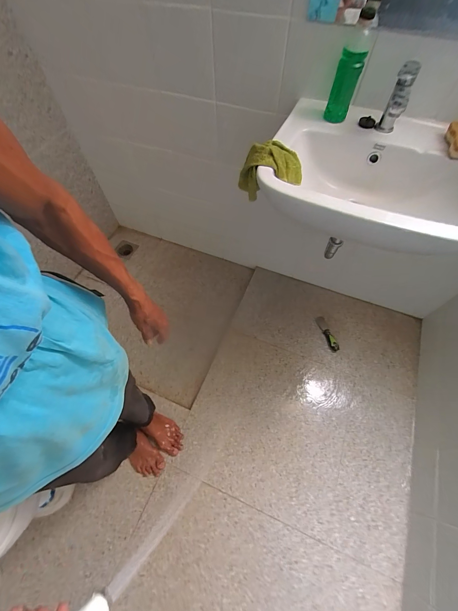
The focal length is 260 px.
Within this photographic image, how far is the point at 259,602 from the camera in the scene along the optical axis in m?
0.810

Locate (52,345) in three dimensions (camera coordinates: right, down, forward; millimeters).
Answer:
(-215, 49, 319)

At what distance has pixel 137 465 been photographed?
0.963m

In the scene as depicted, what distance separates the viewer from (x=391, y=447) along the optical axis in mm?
1003

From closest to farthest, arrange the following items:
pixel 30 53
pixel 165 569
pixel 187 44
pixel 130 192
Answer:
pixel 187 44 → pixel 165 569 → pixel 30 53 → pixel 130 192

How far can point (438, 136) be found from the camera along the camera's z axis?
0.627m

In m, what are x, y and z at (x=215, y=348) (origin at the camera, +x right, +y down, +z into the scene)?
(-0.064, 0.201, 1.224)

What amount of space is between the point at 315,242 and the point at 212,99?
737 mm

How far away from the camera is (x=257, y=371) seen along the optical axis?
3.762 ft

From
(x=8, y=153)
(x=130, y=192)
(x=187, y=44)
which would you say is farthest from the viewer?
(x=130, y=192)

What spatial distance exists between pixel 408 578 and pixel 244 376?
796 mm

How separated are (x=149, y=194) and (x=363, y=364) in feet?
4.368

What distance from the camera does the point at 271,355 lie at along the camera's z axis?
46.67 inches

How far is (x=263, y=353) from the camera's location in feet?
3.906

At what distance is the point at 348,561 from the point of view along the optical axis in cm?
84.8

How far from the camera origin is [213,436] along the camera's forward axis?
1032mm

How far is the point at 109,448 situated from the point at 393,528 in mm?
970

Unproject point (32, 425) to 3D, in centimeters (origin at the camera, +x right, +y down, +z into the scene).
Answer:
(-23.1, 14.1, 30.9)

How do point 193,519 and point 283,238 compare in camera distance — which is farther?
point 283,238

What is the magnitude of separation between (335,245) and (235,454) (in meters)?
0.839

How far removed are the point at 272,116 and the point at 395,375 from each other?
1.108 meters

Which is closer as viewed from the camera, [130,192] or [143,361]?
[143,361]

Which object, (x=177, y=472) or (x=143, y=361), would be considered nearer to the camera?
(x=177, y=472)
